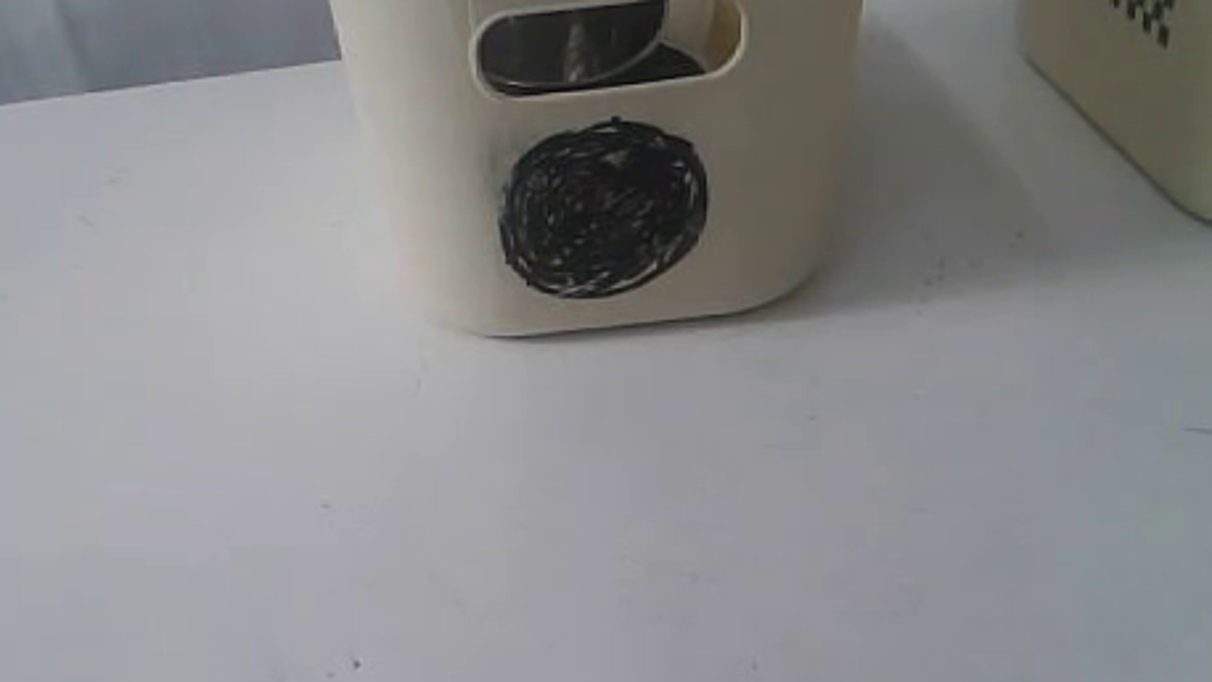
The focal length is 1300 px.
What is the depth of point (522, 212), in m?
0.410
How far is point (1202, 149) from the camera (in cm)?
45.0
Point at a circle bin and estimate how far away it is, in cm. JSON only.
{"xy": [662, 194], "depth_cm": 40.7}
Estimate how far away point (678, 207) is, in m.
0.411
